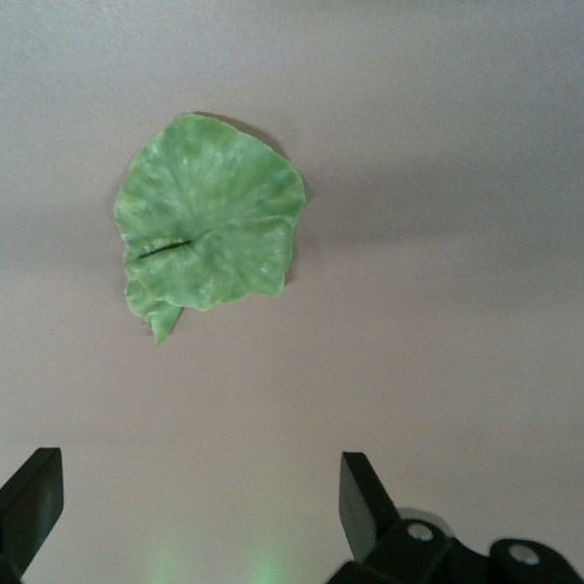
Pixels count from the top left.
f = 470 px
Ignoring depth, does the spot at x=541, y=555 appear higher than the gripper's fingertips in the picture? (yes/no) no
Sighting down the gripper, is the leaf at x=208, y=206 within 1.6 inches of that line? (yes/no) no
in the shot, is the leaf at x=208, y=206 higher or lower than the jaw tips higher
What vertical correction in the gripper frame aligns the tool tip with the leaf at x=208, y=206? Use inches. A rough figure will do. up by 4 inches
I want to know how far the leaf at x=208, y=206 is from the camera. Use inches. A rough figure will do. approx. 10 inches
